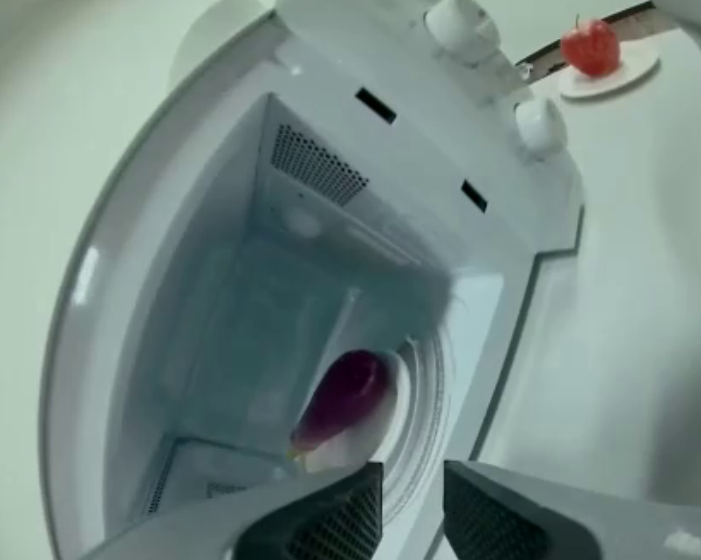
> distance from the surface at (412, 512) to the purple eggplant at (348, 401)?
10.4 cm
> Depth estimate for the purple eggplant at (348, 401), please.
21.0 cm
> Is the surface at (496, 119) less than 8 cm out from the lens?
Nope
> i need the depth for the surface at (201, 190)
10.6 cm
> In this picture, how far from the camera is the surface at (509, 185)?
14.3 cm
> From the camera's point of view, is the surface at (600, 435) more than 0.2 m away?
Nope
